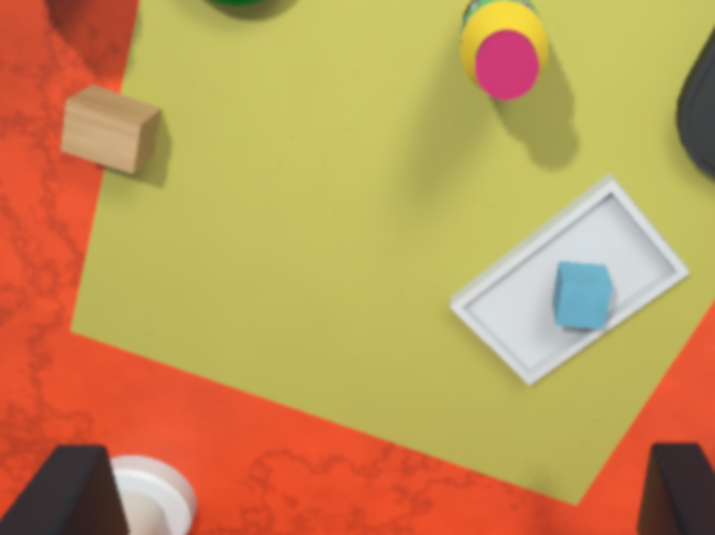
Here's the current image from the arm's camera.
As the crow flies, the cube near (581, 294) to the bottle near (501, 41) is twenty centimetres.
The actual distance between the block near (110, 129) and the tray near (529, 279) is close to twenty-eight centimetres.
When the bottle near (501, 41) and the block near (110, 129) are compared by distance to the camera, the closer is the bottle.
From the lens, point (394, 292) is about fifty-eight centimetres away.
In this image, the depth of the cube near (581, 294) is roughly fifty-two centimetres.
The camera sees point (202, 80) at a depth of fifty-three centimetres.
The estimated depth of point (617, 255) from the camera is fifty-four centimetres.
